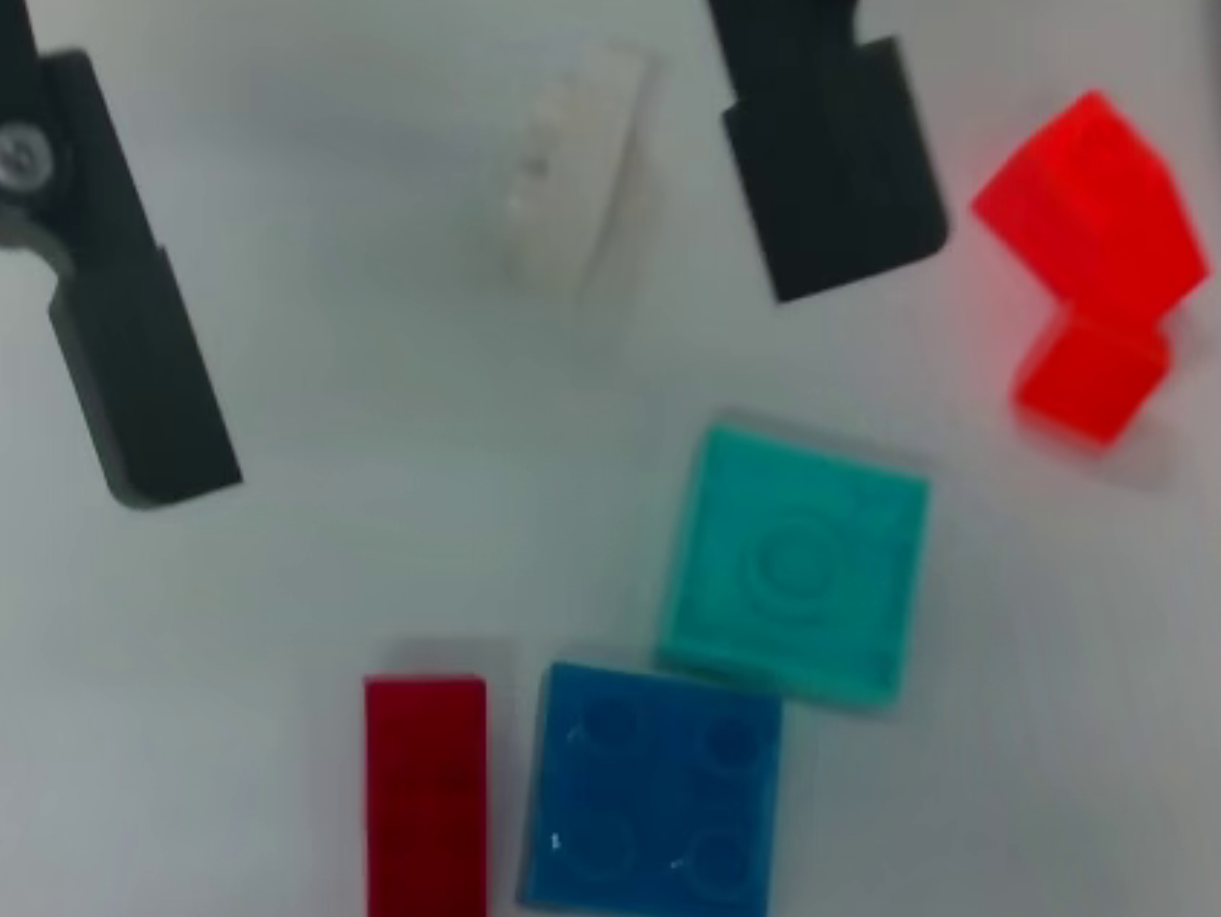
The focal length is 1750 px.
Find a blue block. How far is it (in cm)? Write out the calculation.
Location: (661, 768)
Opposite edges: (535, 783), (773, 815)
Apparent size = √((773 − 535)² + (815 − 783)²) = 240 px
True size ≈ 3.1 cm
Depth = focal length × true size / apparent size = 1750 × 3.1 / 240 = 22.6 cm
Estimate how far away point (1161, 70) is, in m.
0.28
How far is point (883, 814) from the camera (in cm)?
23.8
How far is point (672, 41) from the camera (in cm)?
26.7
